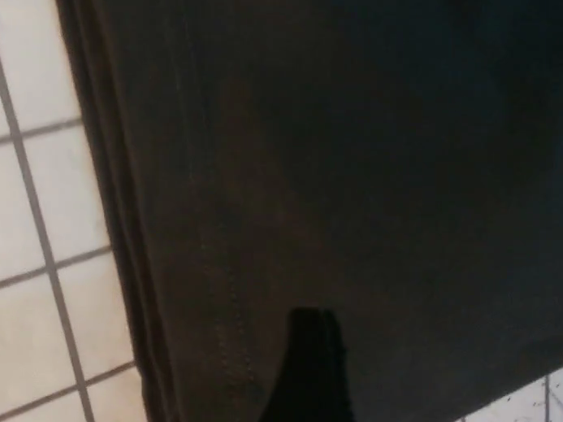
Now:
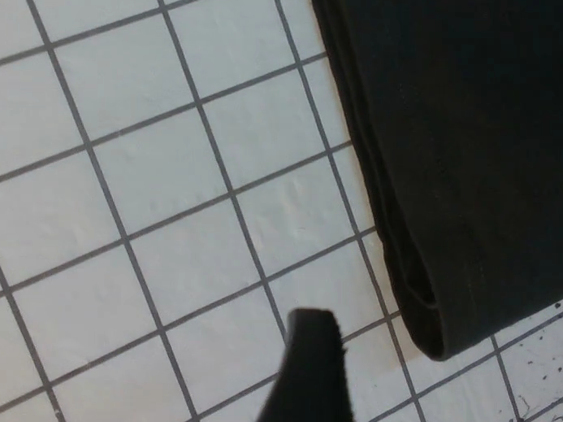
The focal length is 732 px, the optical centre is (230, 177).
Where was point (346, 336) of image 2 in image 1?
hidden
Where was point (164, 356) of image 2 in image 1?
[84, 415]
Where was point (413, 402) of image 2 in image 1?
out of view
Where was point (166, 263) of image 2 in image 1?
[107, 298]
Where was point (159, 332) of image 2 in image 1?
[83, 386]
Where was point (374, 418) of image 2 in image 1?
out of view
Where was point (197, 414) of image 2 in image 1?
out of view
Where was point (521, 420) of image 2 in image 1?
out of view
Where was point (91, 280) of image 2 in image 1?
out of view
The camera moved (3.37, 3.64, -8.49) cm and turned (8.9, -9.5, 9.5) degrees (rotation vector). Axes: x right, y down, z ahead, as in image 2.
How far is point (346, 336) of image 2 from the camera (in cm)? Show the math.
In image 1: hidden, so can't triangulate
Depth by eye ~ 32.1 cm
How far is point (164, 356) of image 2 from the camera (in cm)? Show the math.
In image 1: (84, 415)
Lens distortion: small
Without the rotation = (84, 415) rotated by (-8.9, 9.5, -9.5) degrees = (254, 556)
Parallax in y = 556 - 356 = 200 px
Pixels from centre = 556 - 177 = 379 px
Depth = (focal length * move down - pixels from centre * move ahead) / parallax = (732 * 3.64 - 379 * (-8.49)) / 200 = (2664.48 - (-3217.71)) / 200 = 5882.19 / 200 = 29.4 cm
